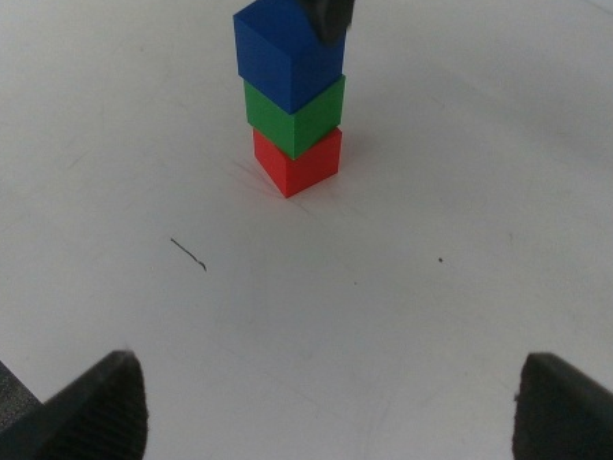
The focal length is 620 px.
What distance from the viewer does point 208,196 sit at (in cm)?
47.9

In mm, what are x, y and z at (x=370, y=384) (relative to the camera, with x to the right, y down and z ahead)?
(42, 101, 408)

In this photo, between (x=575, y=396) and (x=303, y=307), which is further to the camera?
(x=303, y=307)

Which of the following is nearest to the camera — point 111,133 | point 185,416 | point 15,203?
point 185,416

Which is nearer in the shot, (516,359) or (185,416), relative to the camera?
(185,416)

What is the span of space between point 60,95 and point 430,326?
1.177 ft

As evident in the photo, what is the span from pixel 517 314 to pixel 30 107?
0.420 meters

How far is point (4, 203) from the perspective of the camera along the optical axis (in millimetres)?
466

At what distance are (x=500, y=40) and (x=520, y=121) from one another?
9.8 centimetres

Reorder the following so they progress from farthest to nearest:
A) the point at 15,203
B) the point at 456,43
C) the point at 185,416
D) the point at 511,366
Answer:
the point at 456,43
the point at 15,203
the point at 511,366
the point at 185,416

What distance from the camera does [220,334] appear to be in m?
0.421

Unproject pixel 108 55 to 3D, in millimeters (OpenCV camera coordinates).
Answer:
(-177, -156, 551)

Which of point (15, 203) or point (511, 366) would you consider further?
point (15, 203)

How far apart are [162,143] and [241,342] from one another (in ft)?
0.609

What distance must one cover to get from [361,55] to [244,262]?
237 millimetres

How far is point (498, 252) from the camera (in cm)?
46.5

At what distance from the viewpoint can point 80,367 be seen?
40.4cm

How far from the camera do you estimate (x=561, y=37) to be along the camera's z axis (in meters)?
0.591

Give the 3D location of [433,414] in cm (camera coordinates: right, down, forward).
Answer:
(8.1, 11.8, 40.0)

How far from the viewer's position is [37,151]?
493mm

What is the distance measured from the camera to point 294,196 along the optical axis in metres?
0.483

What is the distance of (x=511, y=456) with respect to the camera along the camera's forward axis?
0.389 metres

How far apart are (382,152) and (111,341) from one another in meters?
0.256
